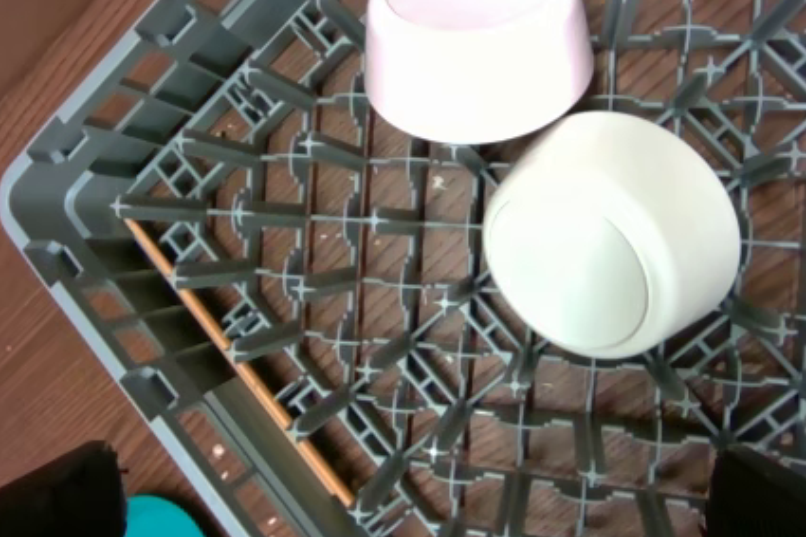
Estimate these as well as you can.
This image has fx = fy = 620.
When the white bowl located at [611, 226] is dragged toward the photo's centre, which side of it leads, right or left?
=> left
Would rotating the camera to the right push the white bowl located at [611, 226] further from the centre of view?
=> no
